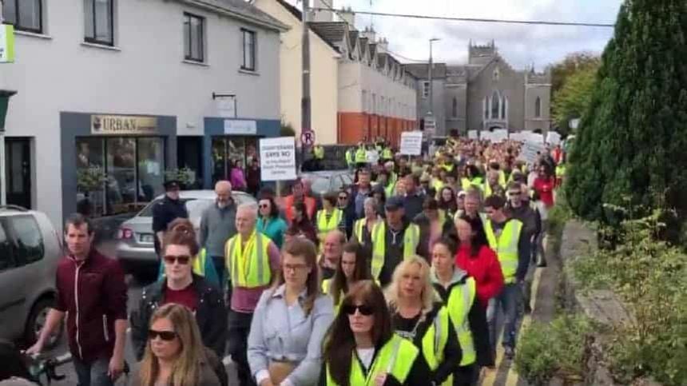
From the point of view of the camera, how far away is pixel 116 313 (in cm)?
629

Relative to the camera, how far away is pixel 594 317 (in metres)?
6.99

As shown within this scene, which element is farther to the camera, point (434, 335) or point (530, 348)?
point (530, 348)

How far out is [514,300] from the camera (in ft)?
31.3

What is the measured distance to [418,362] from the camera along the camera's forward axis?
15.3 feet

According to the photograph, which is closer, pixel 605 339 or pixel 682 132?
pixel 605 339

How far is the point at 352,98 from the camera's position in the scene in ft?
170

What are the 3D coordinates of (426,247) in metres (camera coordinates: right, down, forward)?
(0.85, 0.56, 9.76)

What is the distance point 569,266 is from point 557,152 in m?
27.8

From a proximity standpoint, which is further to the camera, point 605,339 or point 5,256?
point 5,256

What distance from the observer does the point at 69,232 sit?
6.25 metres

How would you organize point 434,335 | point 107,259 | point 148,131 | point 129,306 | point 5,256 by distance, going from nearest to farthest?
point 434,335 < point 107,259 < point 5,256 < point 129,306 < point 148,131

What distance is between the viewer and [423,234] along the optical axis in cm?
988

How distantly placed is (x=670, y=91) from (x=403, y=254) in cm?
392

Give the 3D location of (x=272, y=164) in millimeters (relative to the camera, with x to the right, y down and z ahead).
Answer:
(-1210, -487, 16125)

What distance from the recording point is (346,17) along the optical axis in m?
64.2

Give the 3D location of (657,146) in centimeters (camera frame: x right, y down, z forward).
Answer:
(362, -53, 1097)

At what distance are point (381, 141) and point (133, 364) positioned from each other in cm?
3748

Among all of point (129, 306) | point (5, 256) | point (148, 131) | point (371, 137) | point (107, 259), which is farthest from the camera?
point (371, 137)

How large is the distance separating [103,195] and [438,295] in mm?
16607

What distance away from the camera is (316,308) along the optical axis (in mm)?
5570

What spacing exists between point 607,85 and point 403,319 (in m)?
7.32

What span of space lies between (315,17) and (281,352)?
56956 millimetres
